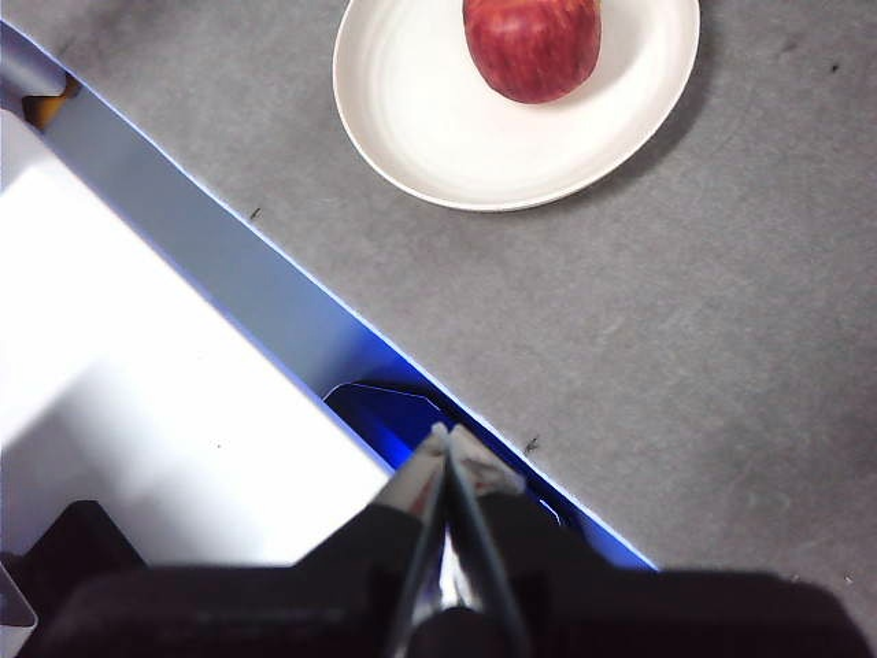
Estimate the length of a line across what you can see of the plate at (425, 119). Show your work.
True size ≈ 18.6 cm
Edges: (337, 105), (674, 105)
Apparent size = 674 - 337 = 337 px
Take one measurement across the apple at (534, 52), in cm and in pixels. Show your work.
True size ≈ 6.5 cm
Edges: (470, 52), (598, 52)
Apparent size = 598 - 470 = 128 px
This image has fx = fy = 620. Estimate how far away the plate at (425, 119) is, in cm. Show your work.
Depth = focal length × true size / apparent size = 620 × 18.6 / 337 = 34.2 cm
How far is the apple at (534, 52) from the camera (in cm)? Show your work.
Depth = focal length × true size / apparent size = 620 × 6.5 / 128 = 31.5 cm
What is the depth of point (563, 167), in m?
0.335
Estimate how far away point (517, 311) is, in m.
0.329
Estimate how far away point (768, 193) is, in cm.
31.1
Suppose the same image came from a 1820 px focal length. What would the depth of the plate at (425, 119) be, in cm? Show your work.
Depth = focal length × true size / apparent size = 1820 × 18.6 / 337 = 100.5 cm
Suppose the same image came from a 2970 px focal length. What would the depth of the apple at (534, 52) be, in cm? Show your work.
Depth = focal length × true size / apparent size = 2970 × 6.5 / 128 = 150.8 cm
